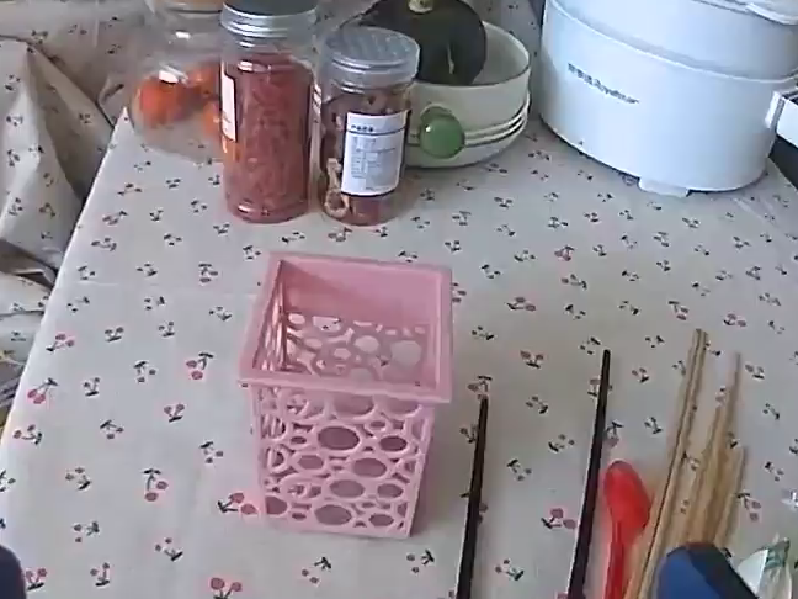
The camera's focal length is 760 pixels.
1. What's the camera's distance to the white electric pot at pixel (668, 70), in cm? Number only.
48
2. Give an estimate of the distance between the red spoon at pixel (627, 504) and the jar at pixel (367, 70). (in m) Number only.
0.28
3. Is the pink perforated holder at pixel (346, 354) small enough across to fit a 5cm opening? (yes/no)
No
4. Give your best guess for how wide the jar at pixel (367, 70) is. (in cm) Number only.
6
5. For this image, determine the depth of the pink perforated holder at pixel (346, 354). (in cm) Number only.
35
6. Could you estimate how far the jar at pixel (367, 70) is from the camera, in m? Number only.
0.42
